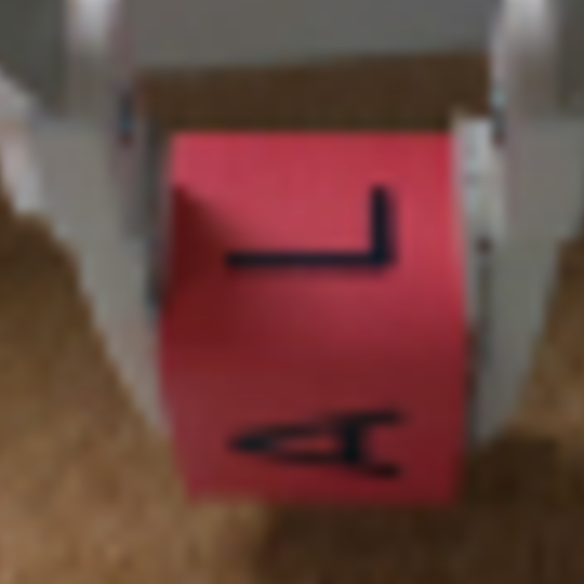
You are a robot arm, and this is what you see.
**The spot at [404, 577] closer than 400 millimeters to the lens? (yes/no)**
yes

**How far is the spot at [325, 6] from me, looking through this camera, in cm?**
~49.2 centimeters

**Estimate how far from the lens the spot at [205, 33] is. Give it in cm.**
~50.5 centimeters

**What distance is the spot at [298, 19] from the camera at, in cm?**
~49.7 centimeters

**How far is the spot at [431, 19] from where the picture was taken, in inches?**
~19.1 inches

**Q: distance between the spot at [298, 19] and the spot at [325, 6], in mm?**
~11 millimeters

